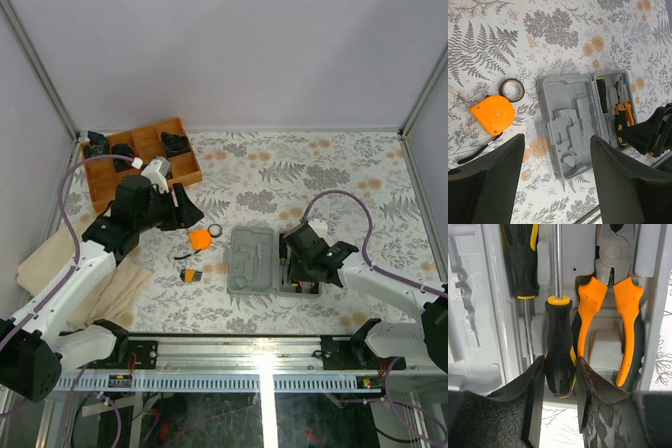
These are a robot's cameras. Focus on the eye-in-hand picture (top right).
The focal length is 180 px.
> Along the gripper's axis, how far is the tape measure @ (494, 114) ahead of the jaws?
Approx. 10.4 centimeters.
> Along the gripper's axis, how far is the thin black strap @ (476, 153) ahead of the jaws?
Approx. 5.4 centimeters.
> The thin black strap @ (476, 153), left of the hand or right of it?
For the thin black strap @ (476, 153), it's left.
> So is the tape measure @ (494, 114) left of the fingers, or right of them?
From what I can see, left.
